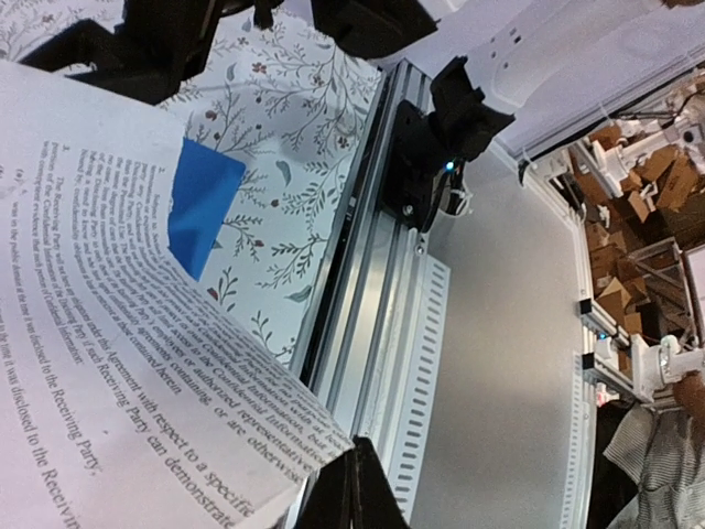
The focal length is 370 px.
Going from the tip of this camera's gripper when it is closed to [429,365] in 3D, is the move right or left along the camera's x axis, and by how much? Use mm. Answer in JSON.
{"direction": "right", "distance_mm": 81}

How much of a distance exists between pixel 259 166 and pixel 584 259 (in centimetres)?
71.3

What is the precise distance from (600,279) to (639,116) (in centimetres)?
247.5

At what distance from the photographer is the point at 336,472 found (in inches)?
2.91

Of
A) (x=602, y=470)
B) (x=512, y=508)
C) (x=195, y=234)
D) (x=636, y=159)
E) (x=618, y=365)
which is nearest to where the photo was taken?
(x=195, y=234)

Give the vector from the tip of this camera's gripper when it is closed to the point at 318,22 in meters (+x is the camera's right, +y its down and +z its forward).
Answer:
(-0.019, -0.198, 0.107)

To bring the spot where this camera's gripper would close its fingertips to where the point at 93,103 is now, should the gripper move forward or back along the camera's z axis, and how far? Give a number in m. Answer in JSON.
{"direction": "forward", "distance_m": 0.021}

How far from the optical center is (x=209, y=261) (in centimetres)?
28.1

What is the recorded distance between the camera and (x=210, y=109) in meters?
0.324

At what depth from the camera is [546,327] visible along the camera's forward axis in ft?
1.726

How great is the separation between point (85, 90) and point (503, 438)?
19.55 inches

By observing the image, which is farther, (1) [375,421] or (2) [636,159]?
(2) [636,159]

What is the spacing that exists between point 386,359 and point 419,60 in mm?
478

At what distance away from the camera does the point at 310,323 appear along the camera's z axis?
314mm

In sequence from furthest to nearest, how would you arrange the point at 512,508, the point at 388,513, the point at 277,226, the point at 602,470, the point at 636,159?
the point at 636,159 > the point at 602,470 > the point at 512,508 > the point at 277,226 > the point at 388,513

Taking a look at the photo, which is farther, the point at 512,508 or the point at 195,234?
the point at 512,508

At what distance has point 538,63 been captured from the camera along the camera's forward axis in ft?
0.878

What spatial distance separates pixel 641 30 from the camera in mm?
369

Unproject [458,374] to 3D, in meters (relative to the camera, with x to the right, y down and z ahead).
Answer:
(0.120, 0.126, 0.387)

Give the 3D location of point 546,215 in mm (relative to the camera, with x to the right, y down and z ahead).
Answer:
(381, -84, 655)

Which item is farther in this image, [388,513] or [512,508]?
[512,508]

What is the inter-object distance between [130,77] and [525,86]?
31.4 centimetres

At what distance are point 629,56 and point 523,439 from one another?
23.13 inches

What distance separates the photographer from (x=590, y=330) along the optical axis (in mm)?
633

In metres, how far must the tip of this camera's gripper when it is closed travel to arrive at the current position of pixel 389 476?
0.256

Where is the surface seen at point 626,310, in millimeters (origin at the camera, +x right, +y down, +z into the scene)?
(1965, 362, 2156)

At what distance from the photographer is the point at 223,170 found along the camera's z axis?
12.07 inches
